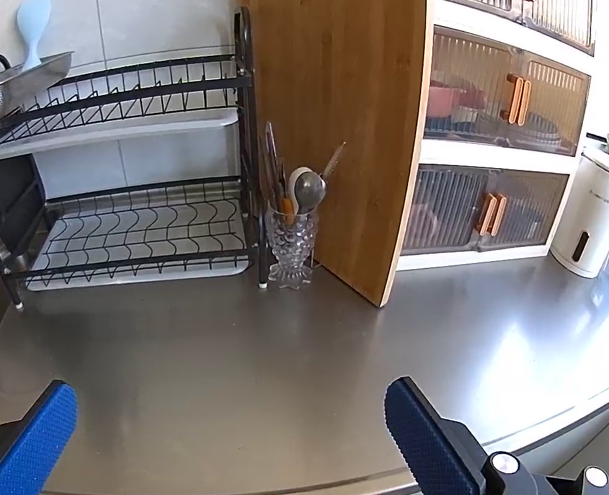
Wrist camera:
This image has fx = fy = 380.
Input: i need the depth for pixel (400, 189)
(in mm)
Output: 451 mm
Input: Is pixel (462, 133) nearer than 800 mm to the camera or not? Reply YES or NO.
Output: YES
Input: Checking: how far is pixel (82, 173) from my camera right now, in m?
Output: 0.644 m
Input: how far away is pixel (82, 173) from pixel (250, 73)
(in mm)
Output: 424 mm
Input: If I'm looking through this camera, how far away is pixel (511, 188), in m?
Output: 0.596 m
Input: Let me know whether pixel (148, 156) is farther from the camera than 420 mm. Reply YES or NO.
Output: YES
